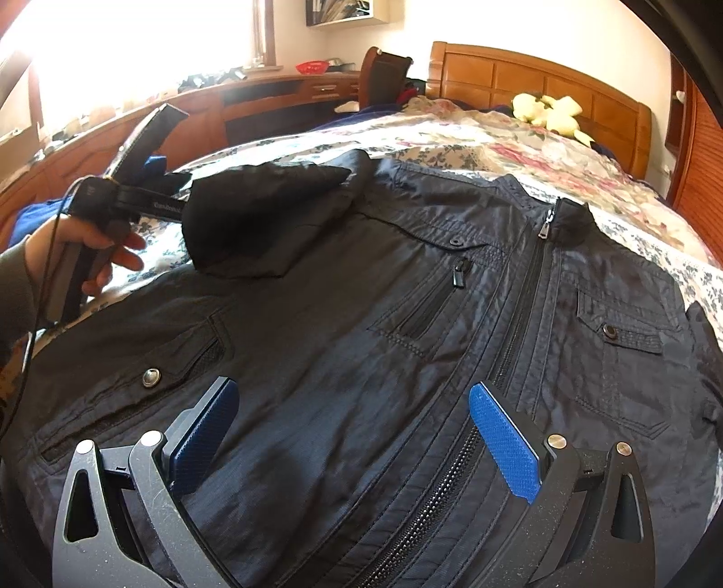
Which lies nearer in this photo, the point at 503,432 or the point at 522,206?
the point at 503,432

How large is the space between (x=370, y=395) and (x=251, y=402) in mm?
60

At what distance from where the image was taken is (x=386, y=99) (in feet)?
3.609

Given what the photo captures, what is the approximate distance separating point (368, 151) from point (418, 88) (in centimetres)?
142.8

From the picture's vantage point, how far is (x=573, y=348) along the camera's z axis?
155 millimetres

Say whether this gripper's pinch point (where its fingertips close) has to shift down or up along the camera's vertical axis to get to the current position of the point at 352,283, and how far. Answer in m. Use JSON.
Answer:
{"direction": "up", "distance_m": 0.048}

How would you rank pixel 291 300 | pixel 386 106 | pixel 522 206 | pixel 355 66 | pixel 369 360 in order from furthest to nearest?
pixel 355 66, pixel 386 106, pixel 522 206, pixel 291 300, pixel 369 360

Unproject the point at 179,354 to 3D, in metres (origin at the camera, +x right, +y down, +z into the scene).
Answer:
(-0.107, 0.034, 0.145)

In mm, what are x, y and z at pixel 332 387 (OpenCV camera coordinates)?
(-11, 45, 136)

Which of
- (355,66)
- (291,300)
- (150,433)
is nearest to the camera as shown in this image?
(150,433)

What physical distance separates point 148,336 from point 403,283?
19.0 centimetres

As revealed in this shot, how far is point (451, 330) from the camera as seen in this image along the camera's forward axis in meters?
0.173

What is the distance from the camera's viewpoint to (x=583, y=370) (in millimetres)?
138

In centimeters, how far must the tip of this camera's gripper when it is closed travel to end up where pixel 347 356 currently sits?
2.5

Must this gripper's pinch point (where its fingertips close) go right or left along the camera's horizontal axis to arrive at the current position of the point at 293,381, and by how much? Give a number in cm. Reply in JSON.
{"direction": "left", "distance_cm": 3.2}

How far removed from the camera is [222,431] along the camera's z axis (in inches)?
3.36

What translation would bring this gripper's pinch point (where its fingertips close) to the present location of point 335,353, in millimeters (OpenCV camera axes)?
(-11, -6, 25)

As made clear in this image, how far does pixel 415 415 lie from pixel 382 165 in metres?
0.335

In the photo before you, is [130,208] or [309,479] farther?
[130,208]

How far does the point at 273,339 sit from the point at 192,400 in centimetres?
6.2

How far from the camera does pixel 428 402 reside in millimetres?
130

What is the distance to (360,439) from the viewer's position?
4.45 inches

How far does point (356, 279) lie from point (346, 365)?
79 mm

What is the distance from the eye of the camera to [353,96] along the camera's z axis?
1.452 metres

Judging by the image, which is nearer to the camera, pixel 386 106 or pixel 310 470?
pixel 310 470

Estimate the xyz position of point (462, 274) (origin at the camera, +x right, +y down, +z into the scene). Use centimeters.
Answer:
(9.1, -2.1, 21.9)

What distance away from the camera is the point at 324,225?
0.826 feet
